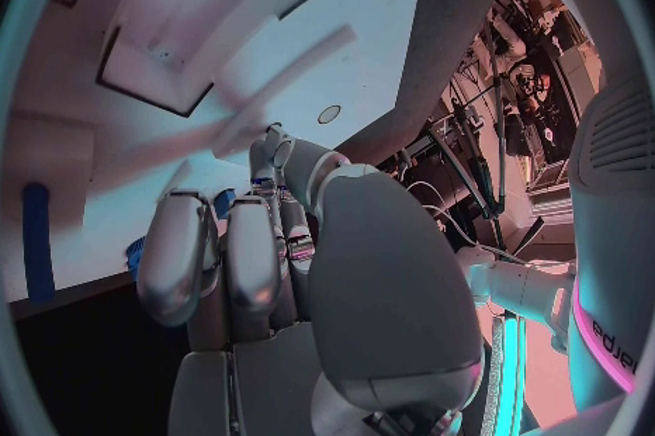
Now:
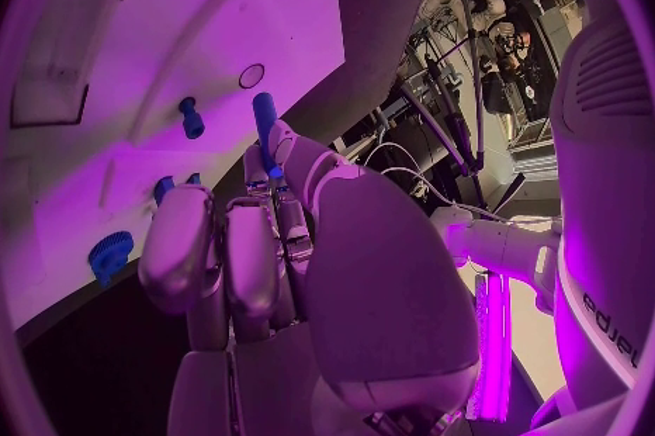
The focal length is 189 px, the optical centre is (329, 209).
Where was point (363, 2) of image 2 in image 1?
[420, 61]
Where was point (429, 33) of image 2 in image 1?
[454, 75]
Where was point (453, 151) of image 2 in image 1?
[474, 192]
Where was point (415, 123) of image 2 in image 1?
[436, 162]
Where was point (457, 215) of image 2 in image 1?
[480, 256]
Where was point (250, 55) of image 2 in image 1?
[334, 98]
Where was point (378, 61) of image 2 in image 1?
[418, 107]
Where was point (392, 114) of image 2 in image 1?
[415, 153]
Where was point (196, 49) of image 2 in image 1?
[299, 83]
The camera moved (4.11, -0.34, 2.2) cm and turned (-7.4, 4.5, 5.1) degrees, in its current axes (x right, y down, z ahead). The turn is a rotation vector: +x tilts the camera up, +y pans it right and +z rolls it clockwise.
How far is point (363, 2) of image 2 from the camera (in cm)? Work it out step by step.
In image 1: (420, 61)
Lens distortion: too large to triangulate
Estimated depth ≈ 13.2 cm
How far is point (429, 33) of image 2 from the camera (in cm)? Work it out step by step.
In image 1: (454, 75)
Lens distortion: too large to triangulate
Estimated depth ≈ 111.3 cm
